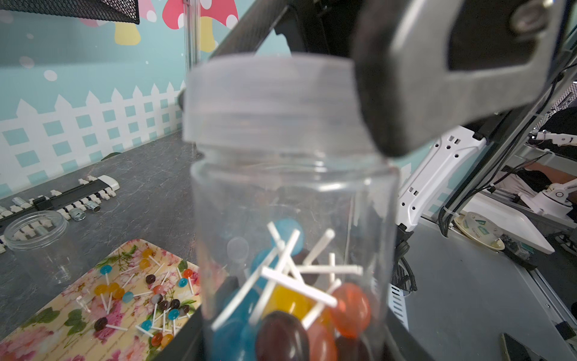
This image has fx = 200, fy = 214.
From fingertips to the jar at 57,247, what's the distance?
37.5 cm
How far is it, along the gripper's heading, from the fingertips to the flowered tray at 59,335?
8.8 cm
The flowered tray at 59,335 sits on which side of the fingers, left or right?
left
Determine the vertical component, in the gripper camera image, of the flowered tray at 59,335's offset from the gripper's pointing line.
21.1 cm down
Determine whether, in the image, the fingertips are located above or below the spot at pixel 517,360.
above
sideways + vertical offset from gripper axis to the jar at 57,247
32.4 cm left, then 12.1 cm down
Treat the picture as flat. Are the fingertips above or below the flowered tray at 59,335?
above
